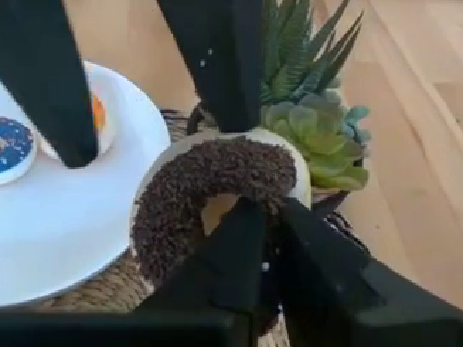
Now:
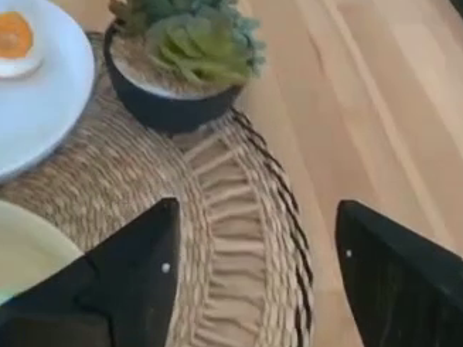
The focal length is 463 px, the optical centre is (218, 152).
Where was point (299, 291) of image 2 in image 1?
out of view
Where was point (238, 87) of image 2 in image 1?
[347, 192]
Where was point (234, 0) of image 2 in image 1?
[336, 84]
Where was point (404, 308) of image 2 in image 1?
on the gripper
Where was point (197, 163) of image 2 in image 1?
hidden
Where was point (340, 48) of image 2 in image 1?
[444, 134]
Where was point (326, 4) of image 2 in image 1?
[422, 83]
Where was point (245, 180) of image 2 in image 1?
hidden
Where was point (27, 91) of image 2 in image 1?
[95, 179]
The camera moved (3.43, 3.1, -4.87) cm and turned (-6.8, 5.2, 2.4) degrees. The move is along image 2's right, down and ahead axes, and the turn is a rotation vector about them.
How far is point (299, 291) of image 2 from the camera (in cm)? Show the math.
Match in image 1: out of view, so can't triangulate
Depth: about 28.8 cm
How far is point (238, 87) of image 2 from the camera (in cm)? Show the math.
Match in image 1: (347, 192)
Lens distortion: small
Without the rotation = (347, 192) rotated by (6.8, -5.2, -2.4) degrees = (303, 132)
Disparity in x = 303 - 238 = 65 px
Pixels from centre = 303 - 218 = 85 px
Depth = (focal length * move right - pixels from centre * move ahead) / disparity = (463 * 3.43 - 85 * (-4.87)) / 65 = (1588.09 - (-413.95)) / 65 = 2002.04 / 65 = 30.8 cm
